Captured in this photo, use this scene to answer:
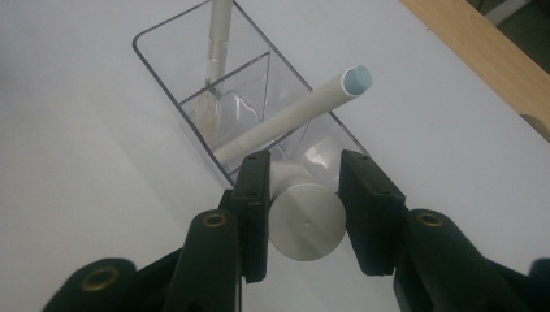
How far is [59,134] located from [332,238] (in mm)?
242

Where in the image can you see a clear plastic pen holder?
(161, 72)

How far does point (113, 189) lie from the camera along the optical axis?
0.22 metres

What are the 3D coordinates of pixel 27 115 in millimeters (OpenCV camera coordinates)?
(-203, -34, 231)

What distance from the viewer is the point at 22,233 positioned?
20.3 centimetres

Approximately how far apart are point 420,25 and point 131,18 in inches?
11.70

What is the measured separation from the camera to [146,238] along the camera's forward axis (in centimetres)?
21.1

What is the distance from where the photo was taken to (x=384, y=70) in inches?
11.06

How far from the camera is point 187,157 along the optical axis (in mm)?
234

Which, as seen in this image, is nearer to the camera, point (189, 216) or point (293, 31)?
point (189, 216)

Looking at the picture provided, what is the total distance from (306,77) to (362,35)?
82 mm

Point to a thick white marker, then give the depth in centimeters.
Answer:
(306, 221), 8.9 centimeters

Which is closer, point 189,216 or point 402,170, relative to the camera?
point 189,216

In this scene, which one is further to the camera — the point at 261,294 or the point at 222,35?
the point at 261,294

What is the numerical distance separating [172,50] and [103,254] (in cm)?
18.3

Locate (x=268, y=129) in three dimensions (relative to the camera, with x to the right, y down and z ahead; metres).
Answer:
(-0.004, -0.015, 0.160)

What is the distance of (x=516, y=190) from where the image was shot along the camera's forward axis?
0.26 m

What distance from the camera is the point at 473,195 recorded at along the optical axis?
0.25 metres

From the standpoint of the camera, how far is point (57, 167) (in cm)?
22.1
